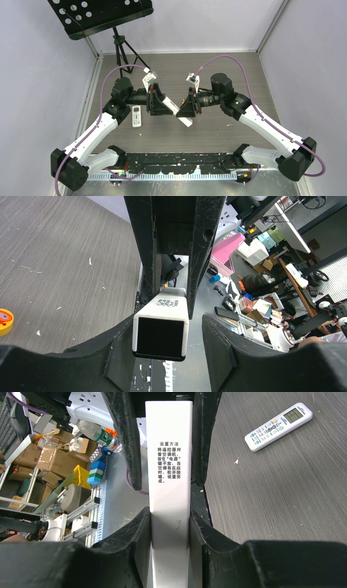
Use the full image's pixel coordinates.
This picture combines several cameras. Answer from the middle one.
Input: Which way, and how far, should the hand shift sideways to be centered on the orange-yellow toy near x=5, y=320?
Output: Roughly 27.6 cm left.
Input: how far forward along the approach axis is the orange-yellow toy near x=5, y=320 relative to the finger tips
Output: About 7.3 cm along the axis.
